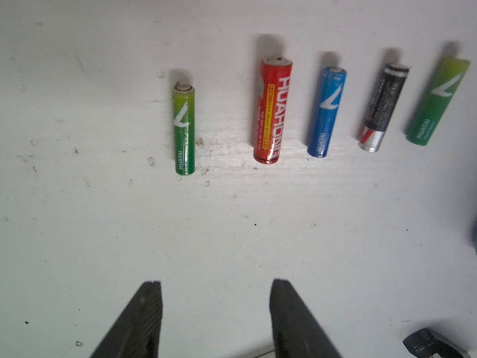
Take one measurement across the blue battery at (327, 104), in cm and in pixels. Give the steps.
Real span ≈ 4.3 cm
Opposite edges: (317, 157), (335, 67)
Apparent span = sqrt((335 - 317)^2 + (157 - 67)^2) = 92 px
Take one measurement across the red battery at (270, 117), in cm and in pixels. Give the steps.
Real span ≈ 4.9 cm
Opposite edges: (265, 163), (277, 55)
Apparent span = sqrt((277 - 265)^2 + (163 - 55)^2) = 109 px
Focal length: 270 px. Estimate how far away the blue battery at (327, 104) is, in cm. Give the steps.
Distance from the camera = focal length * real span / apparent span = 270 * 4.3 / 92 = 12.6 cm
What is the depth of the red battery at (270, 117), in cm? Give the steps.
Distance from the camera = focal length * real span / apparent span = 270 * 4.9 / 109 = 12.1 cm
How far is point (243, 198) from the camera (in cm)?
16.4
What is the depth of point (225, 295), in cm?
20.8
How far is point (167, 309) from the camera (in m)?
0.21
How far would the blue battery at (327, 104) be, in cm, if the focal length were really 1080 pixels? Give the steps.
Distance from the camera = focal length * real span / apparent span = 1080 * 4.3 / 92 = 50.5 cm
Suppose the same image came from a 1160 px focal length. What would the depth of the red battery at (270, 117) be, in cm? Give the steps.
Distance from the camera = focal length * real span / apparent span = 1160 * 4.9 / 109 = 52.1 cm
